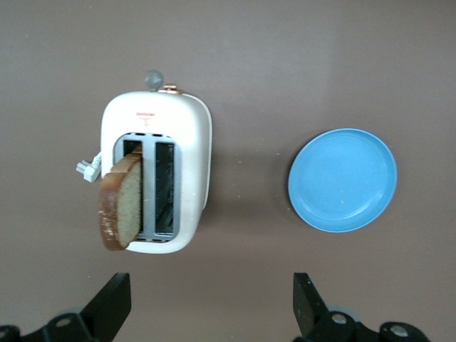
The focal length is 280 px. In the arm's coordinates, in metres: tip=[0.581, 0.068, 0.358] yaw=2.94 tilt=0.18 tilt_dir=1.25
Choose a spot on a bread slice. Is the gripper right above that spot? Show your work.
Bread slice: pixel (119, 211)
Spot straight below the gripper: (228, 155)
Error right in the picture ≈ -0.116 m
Error up in the picture ≈ -0.015 m
Picture right, in the arm's axes = (cos(yaw), sin(yaw)) = (cos(2.94), sin(2.94)) = (-0.980, 0.200)
Picture up, in the arm's axes = (-sin(yaw), cos(yaw)) = (-0.200, -0.980)
Move = error right · picture right + error up · picture up = -0.116 · (-0.980, 0.200) + (-0.015) · (-0.200, -0.980) = (0.117, -0.009) m
Target = tip + move = (0.581, 0.068) + (0.117, -0.009) = (0.698, 0.059) m
Distance to move = √(0.117² + (-0.009)²) = 0.117 m
Lined up (within 0.02 m)? 0.117 ≥ 0.02, so no
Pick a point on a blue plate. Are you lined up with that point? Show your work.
Blue plate: pixel (343, 179)
Spot straight below the gripper: (228, 155)
Error right in the picture ≈ 0.215 m
Error up in the picture ≈ -0.048 m
Picture right, in the arm's axes = (cos(yaw), sin(yaw)) = (cos(2.94), sin(2.94)) = (-0.980, 0.200)
Picture up, in the arm's axes = (-sin(yaw), cos(yaw)) = (-0.200, -0.980)
Move = error right · picture right + error up · picture up = 0.215 · (-0.980, 0.200) + (-0.048) · (-0.200, -0.980) = (-0.201, 0.090) m
Target = tip + move = (0.581, 0.068) + (-0.201, 0.090) = (0.380, 0.158) m
Distance to move = √((-0.201)² + 0.090²) = 0.220 m
Lined up (within 0.02 m)? 0.220 ≥ 0.02, so no
